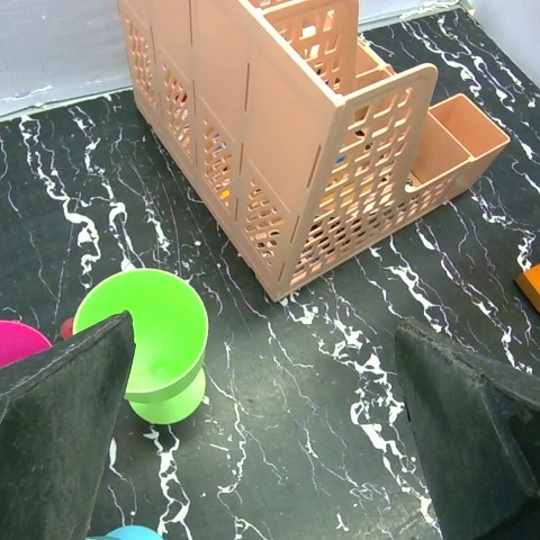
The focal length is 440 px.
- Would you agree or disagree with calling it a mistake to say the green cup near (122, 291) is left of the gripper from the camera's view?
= disagree
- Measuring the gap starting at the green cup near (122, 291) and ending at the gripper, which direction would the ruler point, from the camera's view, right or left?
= right
